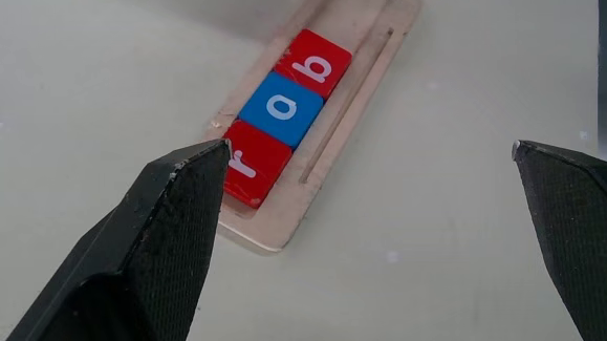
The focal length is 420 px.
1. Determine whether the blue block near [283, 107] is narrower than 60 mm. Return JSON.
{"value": true}
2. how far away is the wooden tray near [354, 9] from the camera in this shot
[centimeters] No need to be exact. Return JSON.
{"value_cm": 24}
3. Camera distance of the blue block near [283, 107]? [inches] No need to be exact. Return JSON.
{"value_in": 8}
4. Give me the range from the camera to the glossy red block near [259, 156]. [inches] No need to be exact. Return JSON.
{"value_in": 7}
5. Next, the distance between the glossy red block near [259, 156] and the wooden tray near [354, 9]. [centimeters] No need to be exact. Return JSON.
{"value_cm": 11}
